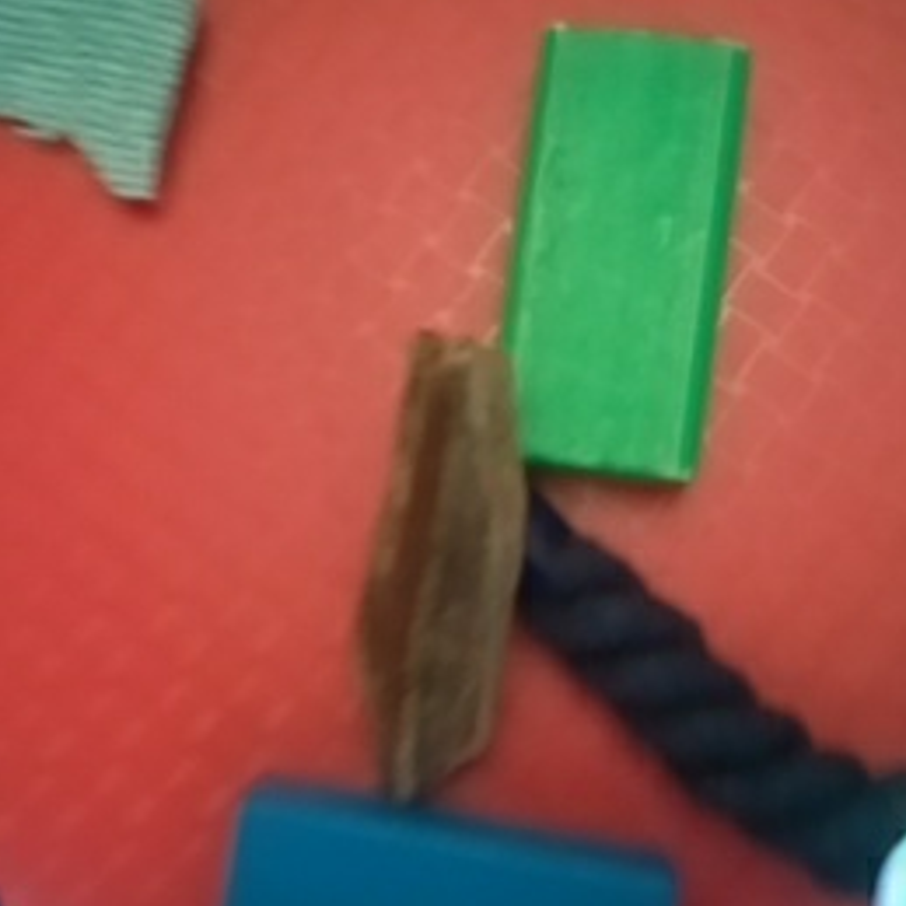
If a divider is placed between the green block at pixel column 638, row 124 and the wood chip at pixel column 449, row 536, on which side of it in the image does the green block at pixel column 638, row 124 end up, left or right?
right
If this photo were flipped vertically, which side of the wood chip at pixel column 449, row 536 would the green block at pixel column 638, row 124 appear on, right or left?
right
